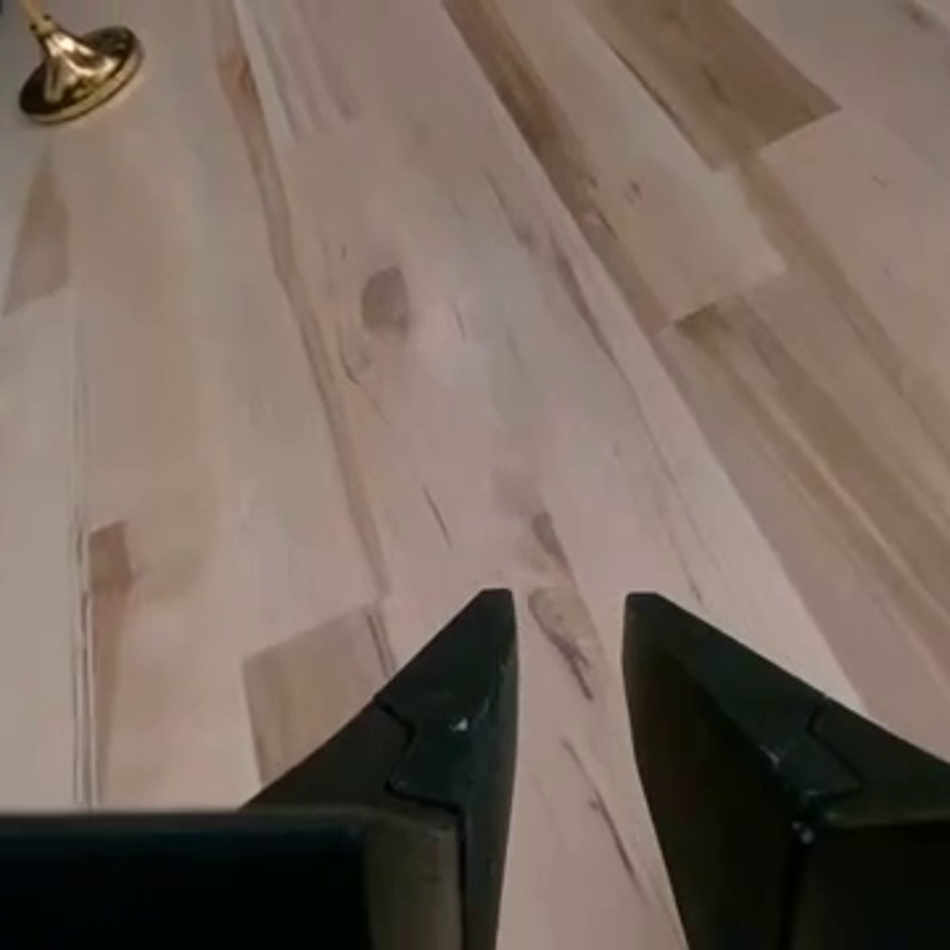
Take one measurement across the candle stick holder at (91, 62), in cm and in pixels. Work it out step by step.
Real size ≈ 4.9 cm
Opposite edges: (40, 62), (137, 67)
Apparent size = √((137 − 40)² + (67 − 62)²) = 97 px
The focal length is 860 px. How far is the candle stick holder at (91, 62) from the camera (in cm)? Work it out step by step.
Distance = focal length × real size / apparent size = 860 × 4.9 / 97 = 43.4 cm
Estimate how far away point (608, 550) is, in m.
0.211
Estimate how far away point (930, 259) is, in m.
0.226
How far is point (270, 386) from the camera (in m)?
0.276
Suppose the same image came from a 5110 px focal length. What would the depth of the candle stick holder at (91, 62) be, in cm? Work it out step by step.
Distance = focal length × real size / apparent size = 5110 × 4.9 / 97 = 258.1 cm
